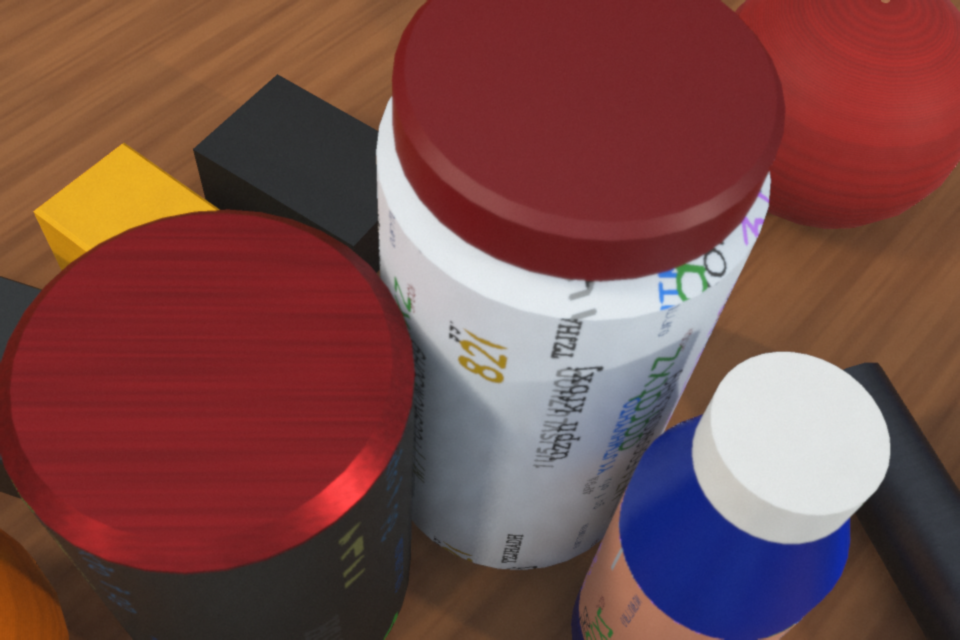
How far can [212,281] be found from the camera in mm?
195

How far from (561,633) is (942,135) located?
17.6cm

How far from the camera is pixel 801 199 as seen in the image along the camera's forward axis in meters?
0.314

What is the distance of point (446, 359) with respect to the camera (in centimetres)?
19.7

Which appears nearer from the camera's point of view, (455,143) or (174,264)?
(455,143)

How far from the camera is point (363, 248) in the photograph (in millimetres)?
311

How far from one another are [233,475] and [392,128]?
6.6 cm

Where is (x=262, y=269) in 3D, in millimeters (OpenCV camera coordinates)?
(-41, -9, 197)

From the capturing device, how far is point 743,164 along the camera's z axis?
0.541ft

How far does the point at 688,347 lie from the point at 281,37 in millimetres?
244

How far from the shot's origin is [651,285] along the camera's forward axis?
0.172 m

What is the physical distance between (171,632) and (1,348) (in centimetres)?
11.5

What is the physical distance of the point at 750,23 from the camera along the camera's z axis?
0.312 metres

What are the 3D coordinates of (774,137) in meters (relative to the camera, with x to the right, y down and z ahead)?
(0.048, -0.029, 0.169)

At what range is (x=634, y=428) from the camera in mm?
216

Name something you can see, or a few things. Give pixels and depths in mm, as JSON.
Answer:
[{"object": "can", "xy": [220, 429], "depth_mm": 179}, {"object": "jar", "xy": [562, 247], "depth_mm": 160}]

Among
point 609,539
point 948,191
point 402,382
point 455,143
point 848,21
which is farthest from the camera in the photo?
point 948,191

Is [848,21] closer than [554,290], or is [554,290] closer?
[554,290]
